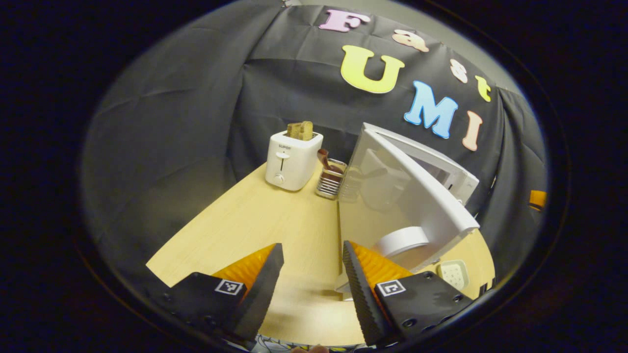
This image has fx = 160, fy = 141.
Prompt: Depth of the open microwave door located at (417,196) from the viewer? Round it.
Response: approximately 13 cm

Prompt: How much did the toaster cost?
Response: The photo can't tell us that.

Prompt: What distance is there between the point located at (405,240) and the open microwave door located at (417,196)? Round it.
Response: approximately 5 cm

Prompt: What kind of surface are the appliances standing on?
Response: They are standing on a light, wood-coloured tabletop.

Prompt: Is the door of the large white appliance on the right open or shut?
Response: The door is open.

